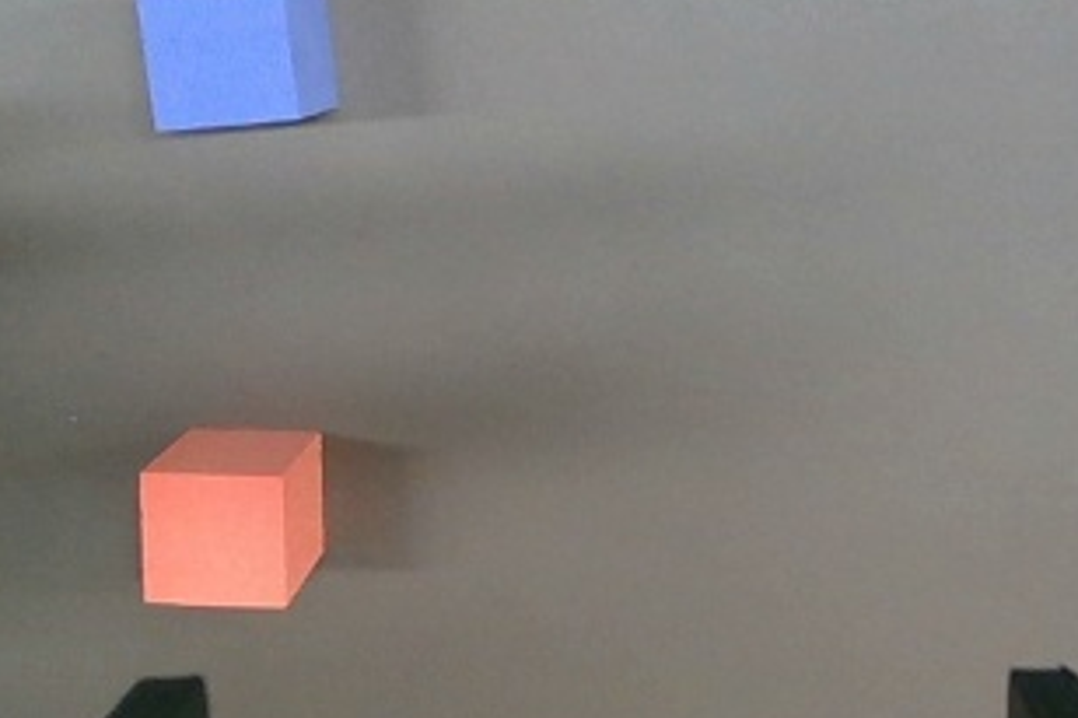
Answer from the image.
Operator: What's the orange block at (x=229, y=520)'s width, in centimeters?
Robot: About 8.0 cm.
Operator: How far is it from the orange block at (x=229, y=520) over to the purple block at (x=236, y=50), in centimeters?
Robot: About 19.9 cm.
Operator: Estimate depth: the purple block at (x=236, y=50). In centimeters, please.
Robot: About 53.6 cm.
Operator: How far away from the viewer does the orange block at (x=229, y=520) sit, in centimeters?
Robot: About 57.4 cm.
